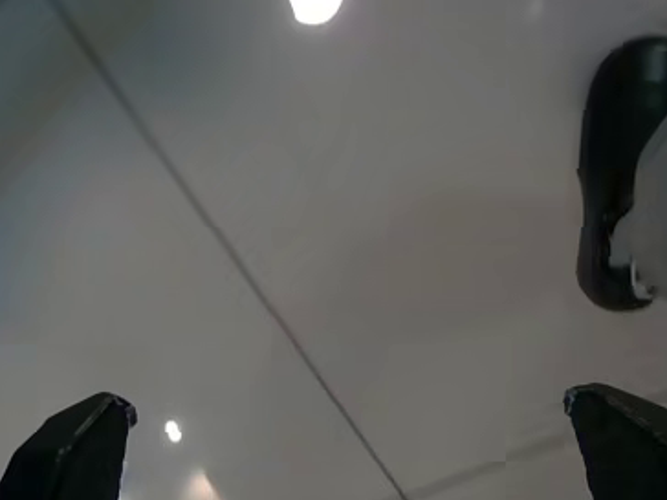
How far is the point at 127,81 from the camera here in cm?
63.1

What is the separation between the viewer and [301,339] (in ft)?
2.223

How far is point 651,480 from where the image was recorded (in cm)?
9.0

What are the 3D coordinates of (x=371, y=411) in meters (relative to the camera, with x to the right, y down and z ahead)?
(0.035, 0.149, 0.692)

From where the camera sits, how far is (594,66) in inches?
22.09

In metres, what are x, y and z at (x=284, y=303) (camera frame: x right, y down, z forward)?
(-0.044, 0.047, 0.670)

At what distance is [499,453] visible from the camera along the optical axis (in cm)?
68.3

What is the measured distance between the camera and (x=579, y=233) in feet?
1.956

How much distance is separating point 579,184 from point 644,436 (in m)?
0.527

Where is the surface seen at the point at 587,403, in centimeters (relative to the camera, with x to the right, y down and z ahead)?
(3.7, 2.3, 11.2)

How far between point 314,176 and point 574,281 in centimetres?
22.4

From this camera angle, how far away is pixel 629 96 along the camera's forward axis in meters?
0.537

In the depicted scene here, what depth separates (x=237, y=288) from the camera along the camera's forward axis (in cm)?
67.1

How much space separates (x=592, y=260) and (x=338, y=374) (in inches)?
9.43

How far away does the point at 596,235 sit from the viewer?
580 millimetres
